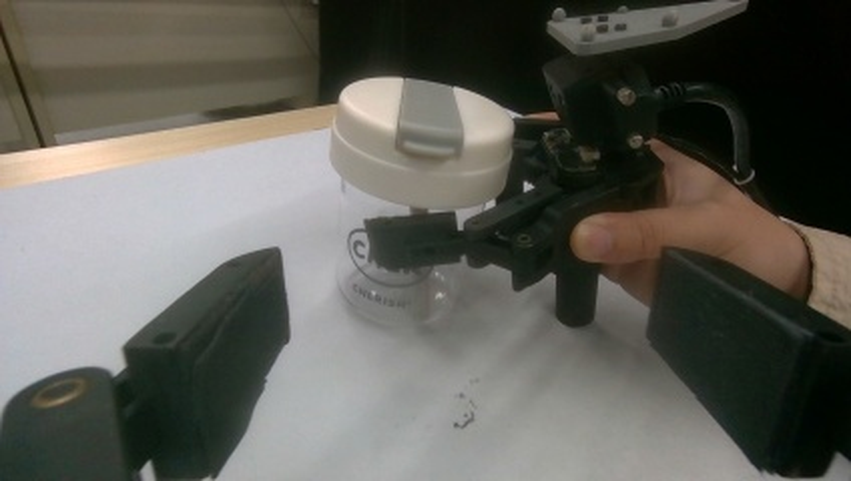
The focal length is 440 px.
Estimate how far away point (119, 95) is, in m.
1.30
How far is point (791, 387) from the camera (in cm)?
6.2
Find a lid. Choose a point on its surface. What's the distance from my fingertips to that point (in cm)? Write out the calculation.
Where the fingertips would meet: at (462, 269), depth ≈ 11.4 cm
Lid: at (420, 133), depth ≈ 16.2 cm
Ahead = object depth - fingertip depth = 16.2 - 11.4 = 4.8 cm
Right of the fingertips ≈ -1.2 cm
Down from the fingertips ≈ -4.7 cm
Distance = √(ahead² + right² + down²) = √(4.8² + (-1.2)² + (-4.7)²) = 6.8 cm
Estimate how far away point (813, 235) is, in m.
0.19
